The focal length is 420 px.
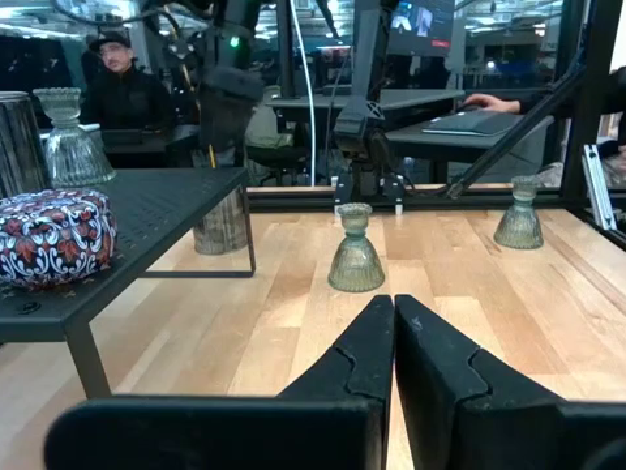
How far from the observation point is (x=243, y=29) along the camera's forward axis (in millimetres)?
506

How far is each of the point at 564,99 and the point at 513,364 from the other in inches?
19.80

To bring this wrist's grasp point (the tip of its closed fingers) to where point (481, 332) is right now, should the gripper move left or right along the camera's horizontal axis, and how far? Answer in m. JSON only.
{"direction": "right", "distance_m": 0.147}

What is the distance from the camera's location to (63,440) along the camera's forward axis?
38 mm

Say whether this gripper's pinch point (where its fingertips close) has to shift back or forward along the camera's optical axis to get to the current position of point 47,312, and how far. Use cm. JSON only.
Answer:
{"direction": "forward", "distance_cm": 10.4}

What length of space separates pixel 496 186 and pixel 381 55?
0.335 metres

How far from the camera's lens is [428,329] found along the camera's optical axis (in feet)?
0.266

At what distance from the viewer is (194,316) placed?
1.535 feet

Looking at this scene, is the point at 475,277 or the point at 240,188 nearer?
the point at 475,277

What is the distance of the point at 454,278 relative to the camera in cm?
50.7

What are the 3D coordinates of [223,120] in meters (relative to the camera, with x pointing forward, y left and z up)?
(0.513, 0.105, 0.135)

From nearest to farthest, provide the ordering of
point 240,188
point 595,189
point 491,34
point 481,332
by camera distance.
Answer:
point 481,332
point 240,188
point 595,189
point 491,34

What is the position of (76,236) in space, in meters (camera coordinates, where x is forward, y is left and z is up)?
(0.236, 0.126, -0.001)

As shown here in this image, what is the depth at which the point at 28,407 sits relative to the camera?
0.360 m

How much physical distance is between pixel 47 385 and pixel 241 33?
1.361 ft

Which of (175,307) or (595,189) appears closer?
(175,307)

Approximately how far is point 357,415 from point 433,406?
0.040 m

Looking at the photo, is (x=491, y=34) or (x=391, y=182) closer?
(x=391, y=182)

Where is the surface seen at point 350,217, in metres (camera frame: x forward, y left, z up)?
(0.483, -0.044, 0.020)

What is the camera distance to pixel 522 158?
0.790m

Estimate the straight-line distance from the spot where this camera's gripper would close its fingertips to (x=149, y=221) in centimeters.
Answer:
27.2

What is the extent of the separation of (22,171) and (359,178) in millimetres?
500

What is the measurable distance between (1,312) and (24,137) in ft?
0.632

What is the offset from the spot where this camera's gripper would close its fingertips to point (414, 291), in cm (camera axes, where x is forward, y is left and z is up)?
(37.7, -9.9, -4.6)

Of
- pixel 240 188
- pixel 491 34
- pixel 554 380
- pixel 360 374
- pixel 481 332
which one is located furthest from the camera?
pixel 491 34

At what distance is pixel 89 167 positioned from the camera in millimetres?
476

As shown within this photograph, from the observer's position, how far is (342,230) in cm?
68.2
